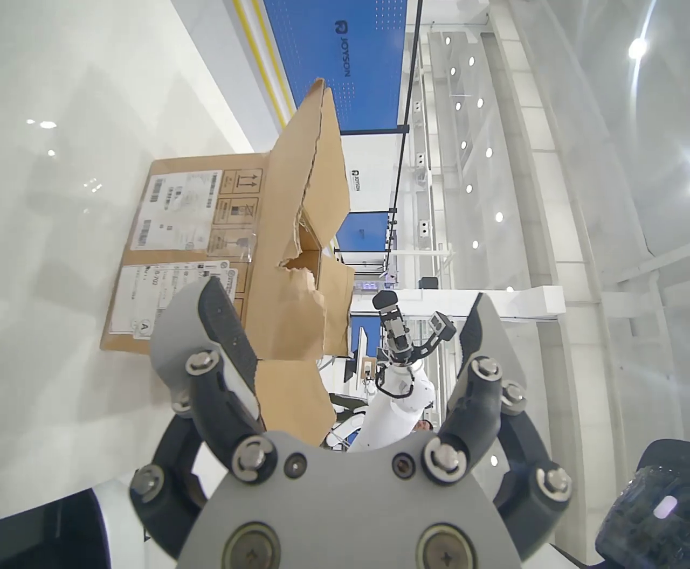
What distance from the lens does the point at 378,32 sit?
1673 mm

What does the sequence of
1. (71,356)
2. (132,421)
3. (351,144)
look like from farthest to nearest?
(351,144) > (132,421) > (71,356)

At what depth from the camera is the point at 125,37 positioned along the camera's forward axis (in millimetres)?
262

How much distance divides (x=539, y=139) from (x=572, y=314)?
4989mm

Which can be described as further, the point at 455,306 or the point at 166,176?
the point at 455,306

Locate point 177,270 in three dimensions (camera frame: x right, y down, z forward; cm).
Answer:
(-18.8, -1.5, 27.0)

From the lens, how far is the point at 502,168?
25.580 feet

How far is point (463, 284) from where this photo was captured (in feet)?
27.389

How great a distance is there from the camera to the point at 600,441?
5596mm

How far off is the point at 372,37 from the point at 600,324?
27.413ft

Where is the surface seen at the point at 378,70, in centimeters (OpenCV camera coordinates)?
(18.9, -164.8, 191.6)

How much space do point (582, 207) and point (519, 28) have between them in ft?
20.683

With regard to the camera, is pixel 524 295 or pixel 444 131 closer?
pixel 524 295

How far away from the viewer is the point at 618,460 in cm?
539.1

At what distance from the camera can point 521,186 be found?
24.646 ft

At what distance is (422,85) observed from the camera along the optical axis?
884.9cm

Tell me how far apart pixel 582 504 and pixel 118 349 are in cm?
907.8

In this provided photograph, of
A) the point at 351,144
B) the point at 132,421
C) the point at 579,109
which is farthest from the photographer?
the point at 579,109

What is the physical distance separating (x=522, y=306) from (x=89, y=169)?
26.327 feet

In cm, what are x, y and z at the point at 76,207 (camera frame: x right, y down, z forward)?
(-26.9, -7.5, 23.3)

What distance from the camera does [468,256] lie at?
845.2 centimetres

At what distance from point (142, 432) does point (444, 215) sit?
30.796ft

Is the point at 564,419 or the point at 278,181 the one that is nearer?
the point at 278,181
